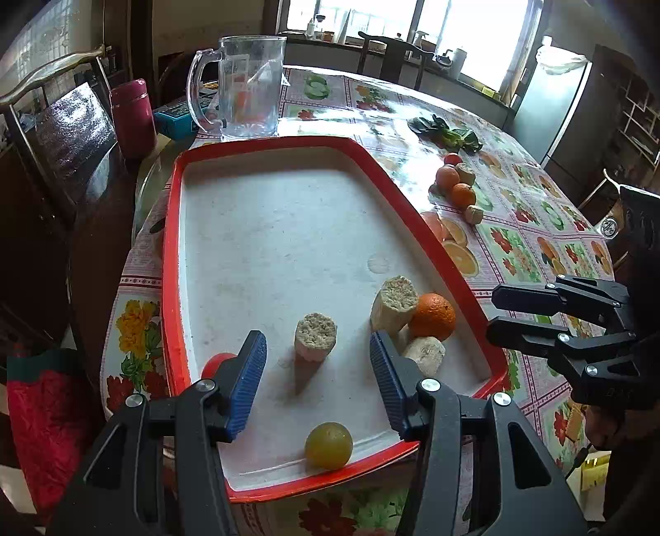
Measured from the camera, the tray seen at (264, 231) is 21.0 cm away.
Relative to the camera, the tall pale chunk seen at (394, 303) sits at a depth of 14.6 cm.
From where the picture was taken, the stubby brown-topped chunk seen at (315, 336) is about 13.6 cm away.
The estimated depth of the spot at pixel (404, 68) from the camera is 111.2 cm.
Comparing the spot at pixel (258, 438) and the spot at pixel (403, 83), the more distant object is the spot at pixel (403, 83).
